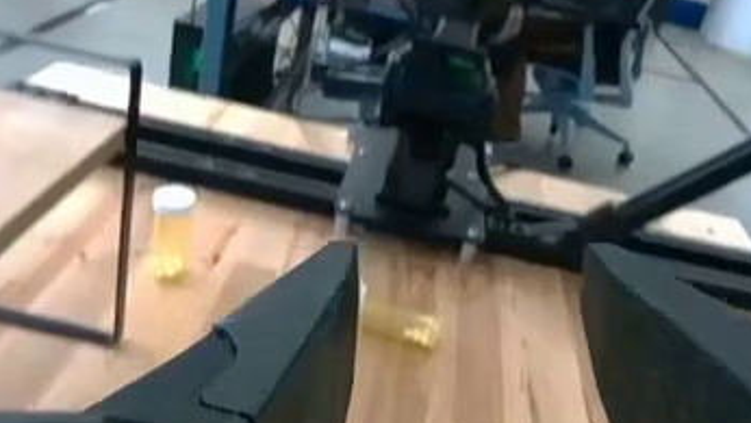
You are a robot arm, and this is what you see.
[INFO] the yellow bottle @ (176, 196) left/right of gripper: Left
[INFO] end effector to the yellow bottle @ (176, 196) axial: 33.0 cm
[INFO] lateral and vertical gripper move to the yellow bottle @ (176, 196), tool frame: 17.1 cm to the left and 12.8 cm down
